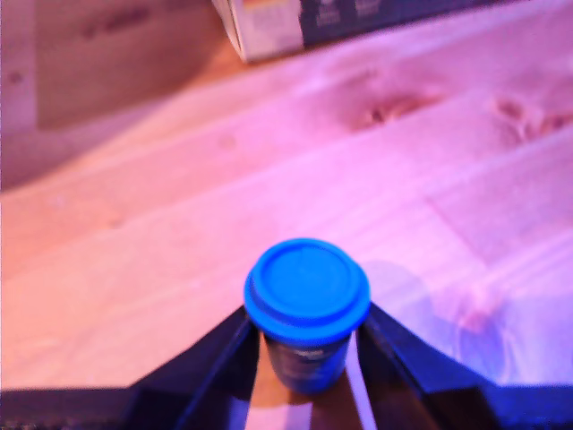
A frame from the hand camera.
(1) In three-dimensional space, how far apart are the spot at pixel x=356, y=331 and the spot at pixel x=248, y=369? Measure in mm. Just the number.
Solution: 34
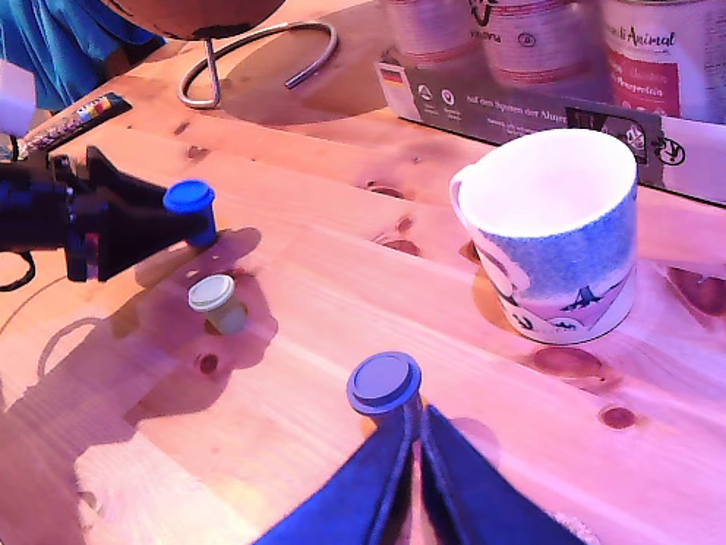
(2) In three-dimensional space, how far apart are the spot at pixel x=485, y=242 and the spot at pixel x=95, y=44? Measure in mm. Just the number.
Solution: 846
